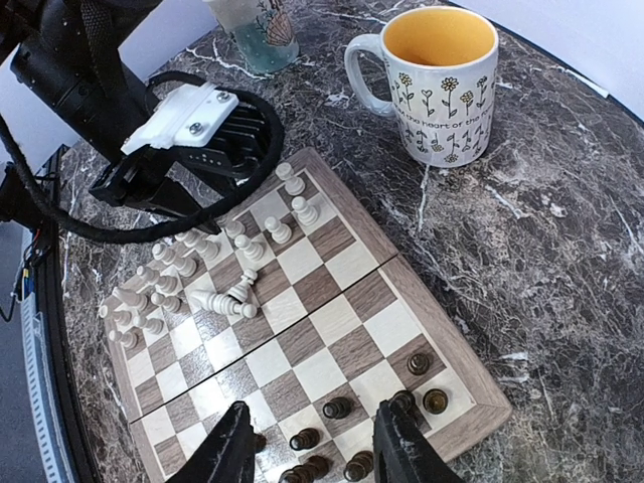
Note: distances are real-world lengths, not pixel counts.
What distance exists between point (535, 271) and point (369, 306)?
137 mm

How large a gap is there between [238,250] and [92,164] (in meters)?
0.416

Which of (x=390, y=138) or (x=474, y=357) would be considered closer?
(x=474, y=357)

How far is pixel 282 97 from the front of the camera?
40.7 centimetres

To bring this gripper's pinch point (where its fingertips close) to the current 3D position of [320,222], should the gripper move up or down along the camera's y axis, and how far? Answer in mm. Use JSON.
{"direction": "up", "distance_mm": 68}

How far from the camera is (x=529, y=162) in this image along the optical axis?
268 millimetres

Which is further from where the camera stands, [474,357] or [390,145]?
[390,145]

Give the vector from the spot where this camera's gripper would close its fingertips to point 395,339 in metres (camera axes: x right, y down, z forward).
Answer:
(0.057, 0.015, 0.133)

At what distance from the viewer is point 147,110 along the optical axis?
196 millimetres

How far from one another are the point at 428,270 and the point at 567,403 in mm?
155

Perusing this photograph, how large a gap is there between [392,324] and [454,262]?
0.076 metres

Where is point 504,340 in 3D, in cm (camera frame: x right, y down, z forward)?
(14.2, 7.3, 22.2)

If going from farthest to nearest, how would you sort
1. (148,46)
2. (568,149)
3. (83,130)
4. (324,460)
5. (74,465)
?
(148,46), (74,465), (568,149), (324,460), (83,130)

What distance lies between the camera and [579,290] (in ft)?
0.700

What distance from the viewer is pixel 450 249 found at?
0.869 feet

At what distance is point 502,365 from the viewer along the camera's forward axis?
0.215 m

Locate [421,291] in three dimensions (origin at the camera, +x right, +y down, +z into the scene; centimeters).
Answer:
(7.7, 3.4, 23.4)

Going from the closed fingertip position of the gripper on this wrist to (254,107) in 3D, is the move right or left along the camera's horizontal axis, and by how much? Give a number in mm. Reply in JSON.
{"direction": "left", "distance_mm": 31}

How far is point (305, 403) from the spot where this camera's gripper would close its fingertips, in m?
0.148

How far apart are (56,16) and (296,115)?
11.58 inches

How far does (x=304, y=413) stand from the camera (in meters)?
0.225

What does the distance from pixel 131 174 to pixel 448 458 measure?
0.272 meters

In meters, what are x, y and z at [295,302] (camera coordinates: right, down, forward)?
(-0.013, 0.046, 0.262)

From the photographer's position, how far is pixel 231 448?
0.072 meters

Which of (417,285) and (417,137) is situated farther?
(417,137)

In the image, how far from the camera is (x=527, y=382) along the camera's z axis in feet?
0.667

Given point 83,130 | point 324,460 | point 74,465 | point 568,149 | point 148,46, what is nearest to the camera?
point 83,130
